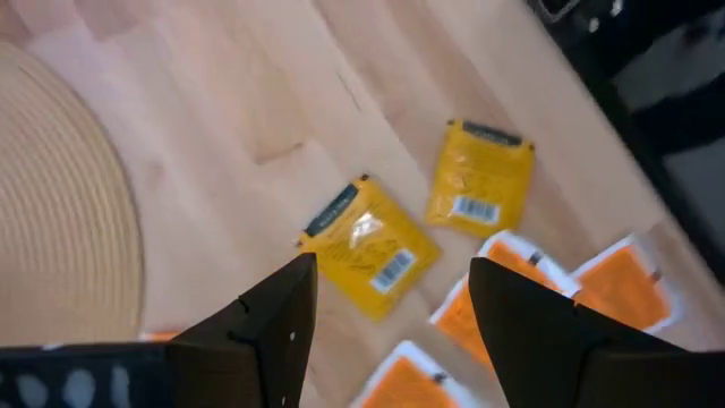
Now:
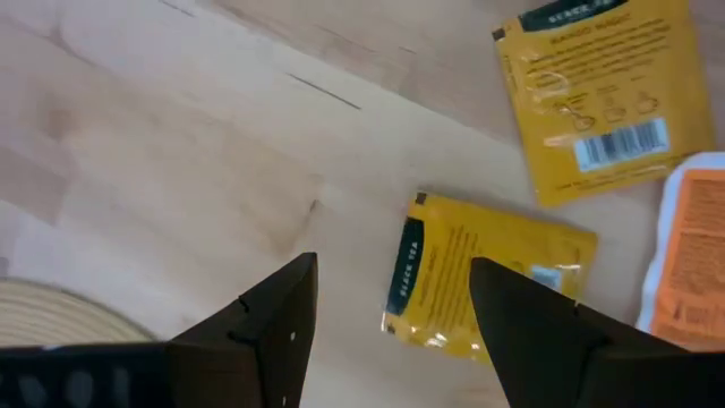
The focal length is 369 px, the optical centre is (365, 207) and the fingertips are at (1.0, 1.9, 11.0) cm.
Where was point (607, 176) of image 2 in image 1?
[462, 221]
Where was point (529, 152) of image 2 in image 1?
[435, 187]
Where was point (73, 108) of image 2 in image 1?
out of view
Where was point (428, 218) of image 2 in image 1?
[362, 190]
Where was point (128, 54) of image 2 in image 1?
out of view
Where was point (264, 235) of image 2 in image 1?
[254, 136]
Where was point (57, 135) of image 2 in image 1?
out of view
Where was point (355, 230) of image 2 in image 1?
[314, 173]
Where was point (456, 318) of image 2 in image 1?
[345, 254]
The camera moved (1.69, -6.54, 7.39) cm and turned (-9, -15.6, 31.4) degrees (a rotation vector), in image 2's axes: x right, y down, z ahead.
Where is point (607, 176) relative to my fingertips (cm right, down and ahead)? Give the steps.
In image 1: (462, 221)
Lens distortion: small
Corrected for the turn = (462, 221) rotated by (9, 15.6, -31.4) degrees = (554, 74)
Disparity in y = 74 - 176 = -102 px
Pixels from centre = 74 - 207 = -133 px
Depth = (focal length · move down - pixels from centre · move ahead) / disparity = (369 · (-6.54) - (-133) · 7.39) / (-102) = (-2413.26 - (-982.87)) / (-102) = -1430.39 / (-102) = 14.0 cm
Right of the camera = (x - centre x) · depth / focal length = (607 - 365) · 14.0 / 369 = 9.2 cm
Down from the camera = (y - centre y) · depth / focal length = (176 - 207) · 14.0 / 369 = -1.2 cm
Offset = (right, down, depth) - fingertips = (9.2, -1.2, 14.0) - (1.0, 1.9, 11.0) = (8.2, -3.1, 3.0) cm
Would the fingertips close on that exact spot? no
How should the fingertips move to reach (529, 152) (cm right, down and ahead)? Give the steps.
In image 1: (435, 187)
Lens distortion: small
Corrected for the turn = (435, 187) rotated by (9, 15.6, -31.4) degrees = (505, 59)
Disparity in y = 59 - 152 = -93 px
Pixels from centre = 59 - 207 = -148 px
Depth = (focal length · move down - pixels from centre · move ahead) / disparity = (369 · (-6.54) - (-148) · 7.39) / (-93) = (-2413.26 - (-1093.72)) / (-93) = -1319.54 / (-93) = 14.2 cm
Right of the camera = (x - centre x) · depth / focal length = (529 - 365) · 14.2 / 369 = 6.3 cm
Down from the camera = (y - centre y) · depth / focal length = (152 - 207) · 14.2 / 369 = -2.1 cm
Offset = (right, down, depth) - fingertips = (6.3, -2.1, 14.2) - (1.0, 1.9, 11.0) = (5.3, -4.0, 3.2) cm
Would the fingertips close on that exact spot? no
